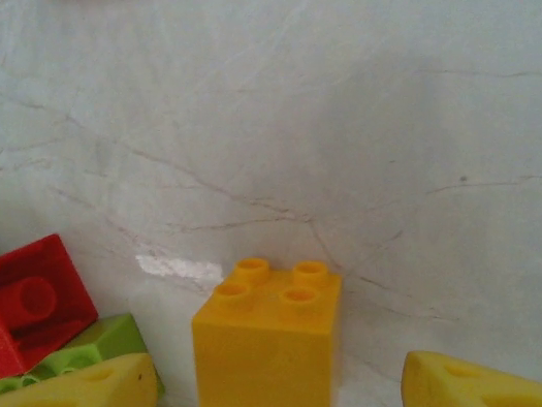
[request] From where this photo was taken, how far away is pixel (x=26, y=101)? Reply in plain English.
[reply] 12.3 cm or so.
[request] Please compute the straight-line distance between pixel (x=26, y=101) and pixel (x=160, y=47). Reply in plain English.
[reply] It's about 4.8 cm.
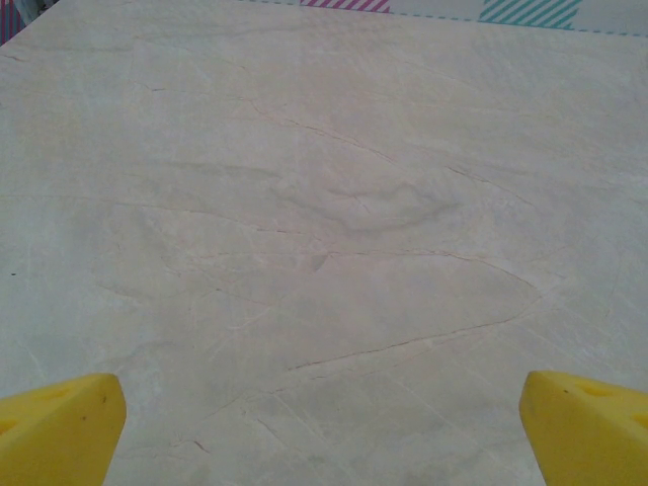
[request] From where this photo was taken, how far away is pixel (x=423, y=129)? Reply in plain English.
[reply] 25.5 cm or so.
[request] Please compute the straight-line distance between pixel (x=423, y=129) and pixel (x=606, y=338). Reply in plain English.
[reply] It's about 15.4 cm.
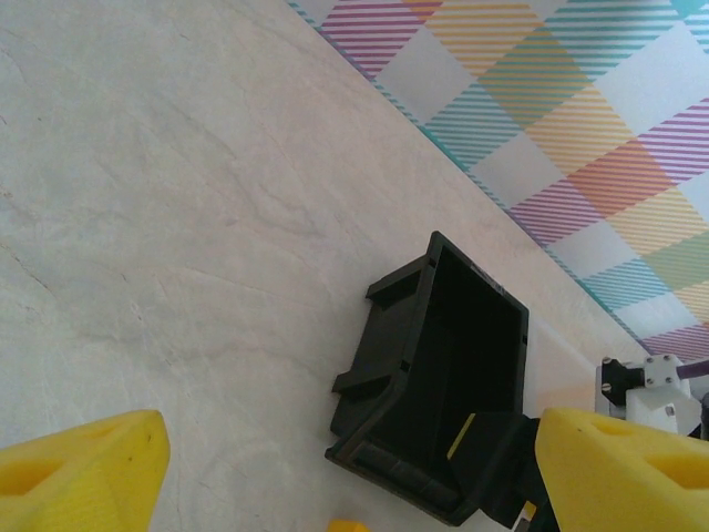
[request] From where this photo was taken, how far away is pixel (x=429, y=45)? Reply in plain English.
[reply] 49.4 cm or so.
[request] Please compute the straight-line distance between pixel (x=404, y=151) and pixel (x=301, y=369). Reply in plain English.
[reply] It's about 29.8 cm.
